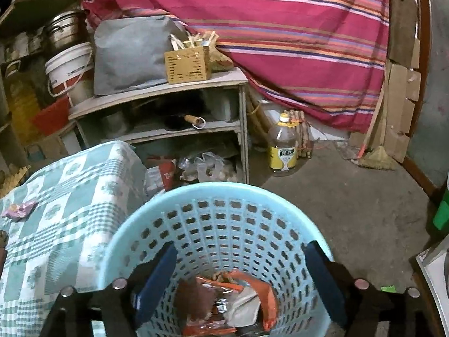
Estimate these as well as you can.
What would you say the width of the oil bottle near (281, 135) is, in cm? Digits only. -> 15.5
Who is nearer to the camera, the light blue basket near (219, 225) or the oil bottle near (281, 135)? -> light blue basket
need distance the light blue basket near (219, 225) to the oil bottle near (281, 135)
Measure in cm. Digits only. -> 78.8
